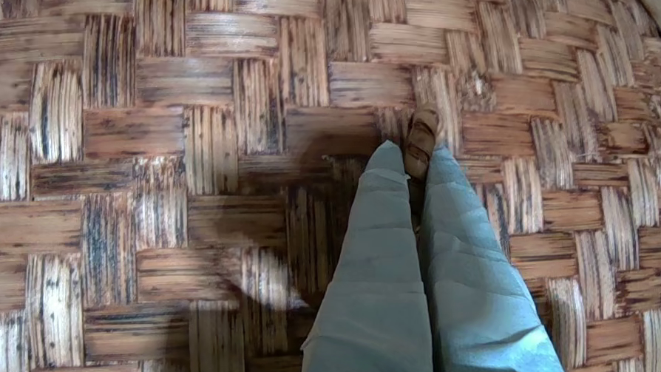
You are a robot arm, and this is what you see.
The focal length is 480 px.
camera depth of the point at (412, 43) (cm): 14.6
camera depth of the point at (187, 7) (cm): 13.3
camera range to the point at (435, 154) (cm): 12.5
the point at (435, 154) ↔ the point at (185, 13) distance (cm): 7.7
